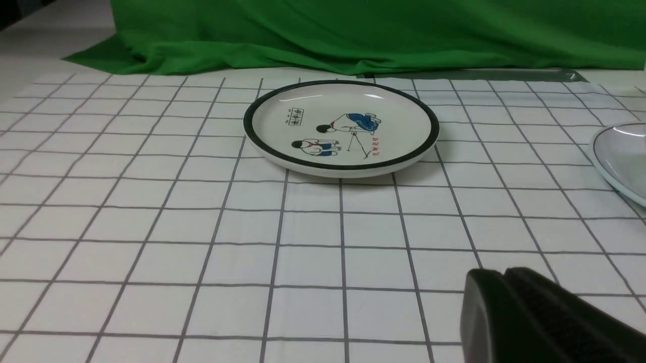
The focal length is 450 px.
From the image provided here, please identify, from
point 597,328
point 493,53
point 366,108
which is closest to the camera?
point 597,328

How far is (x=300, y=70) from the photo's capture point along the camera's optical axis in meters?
0.60

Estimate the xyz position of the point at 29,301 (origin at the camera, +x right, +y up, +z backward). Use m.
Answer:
(-0.181, -0.071, -0.281)

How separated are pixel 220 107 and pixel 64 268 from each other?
0.26 metres

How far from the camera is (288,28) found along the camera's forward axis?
59.7cm

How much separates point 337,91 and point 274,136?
0.373ft

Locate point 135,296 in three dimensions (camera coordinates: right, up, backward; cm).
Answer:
(-11.8, -6.8, -28.7)

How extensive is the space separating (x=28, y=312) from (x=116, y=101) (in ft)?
0.98

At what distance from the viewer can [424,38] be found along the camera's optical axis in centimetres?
60.3

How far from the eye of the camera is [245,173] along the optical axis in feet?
1.31

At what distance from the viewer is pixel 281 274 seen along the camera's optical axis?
30.4cm

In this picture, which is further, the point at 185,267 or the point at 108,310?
the point at 185,267

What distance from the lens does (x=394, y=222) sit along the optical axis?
13.83 inches

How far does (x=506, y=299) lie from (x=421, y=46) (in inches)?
22.01

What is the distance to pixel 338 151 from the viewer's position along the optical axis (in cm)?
42.4

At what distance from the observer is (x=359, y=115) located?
1.592 ft

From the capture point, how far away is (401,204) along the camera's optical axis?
1.216 feet

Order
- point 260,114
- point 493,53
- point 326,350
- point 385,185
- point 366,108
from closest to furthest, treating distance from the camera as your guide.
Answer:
point 326,350
point 385,185
point 260,114
point 366,108
point 493,53

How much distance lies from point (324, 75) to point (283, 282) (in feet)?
1.18

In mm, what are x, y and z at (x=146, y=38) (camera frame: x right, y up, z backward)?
(-229, 193, -591)

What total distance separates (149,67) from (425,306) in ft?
1.52

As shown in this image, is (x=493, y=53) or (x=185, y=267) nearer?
(x=185, y=267)

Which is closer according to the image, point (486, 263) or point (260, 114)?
point (486, 263)
